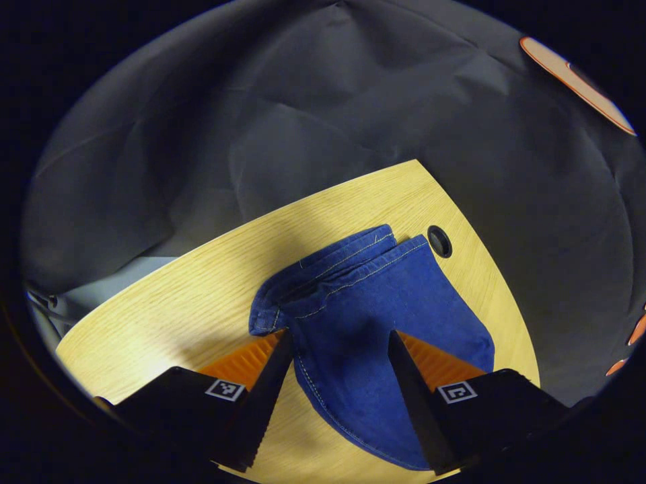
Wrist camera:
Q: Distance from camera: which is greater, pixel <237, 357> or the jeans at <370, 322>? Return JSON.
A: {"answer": "jeans at <370, 322>"}
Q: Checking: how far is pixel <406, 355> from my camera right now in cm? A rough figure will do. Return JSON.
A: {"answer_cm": 10}
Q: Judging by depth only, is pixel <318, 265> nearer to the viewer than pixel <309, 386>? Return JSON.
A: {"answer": false}
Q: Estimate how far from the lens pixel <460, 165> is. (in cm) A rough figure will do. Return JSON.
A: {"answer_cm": 33}
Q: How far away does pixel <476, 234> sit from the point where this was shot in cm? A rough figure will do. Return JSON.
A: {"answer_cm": 38}
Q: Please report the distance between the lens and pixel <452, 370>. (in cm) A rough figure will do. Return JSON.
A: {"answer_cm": 7}
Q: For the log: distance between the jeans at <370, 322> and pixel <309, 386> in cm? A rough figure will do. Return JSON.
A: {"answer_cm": 9}
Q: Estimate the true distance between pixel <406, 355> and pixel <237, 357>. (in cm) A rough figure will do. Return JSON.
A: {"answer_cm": 9}
